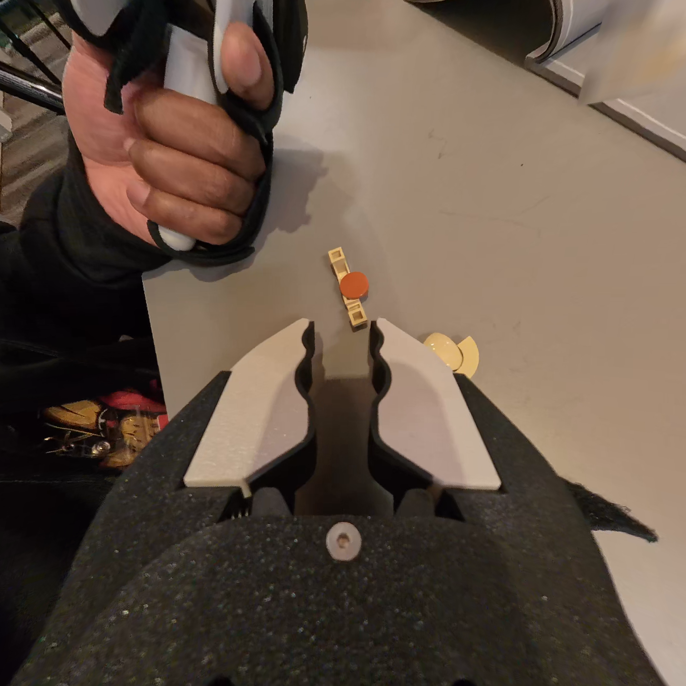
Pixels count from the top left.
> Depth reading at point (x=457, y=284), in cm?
That's 15.8 cm.
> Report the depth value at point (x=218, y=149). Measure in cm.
Its depth is about 13.2 cm.
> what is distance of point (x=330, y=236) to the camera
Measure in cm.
Roughly 18.7 cm from the viewpoint.
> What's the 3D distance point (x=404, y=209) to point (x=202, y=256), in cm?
I get 12.8 cm.
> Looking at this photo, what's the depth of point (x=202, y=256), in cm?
Close to 17.5 cm.
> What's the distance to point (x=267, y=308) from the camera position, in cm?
Roughly 18.1 cm from the viewpoint.
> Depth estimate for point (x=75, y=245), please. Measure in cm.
Somewhere near 18.4 cm.
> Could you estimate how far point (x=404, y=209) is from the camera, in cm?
That's 18.1 cm.
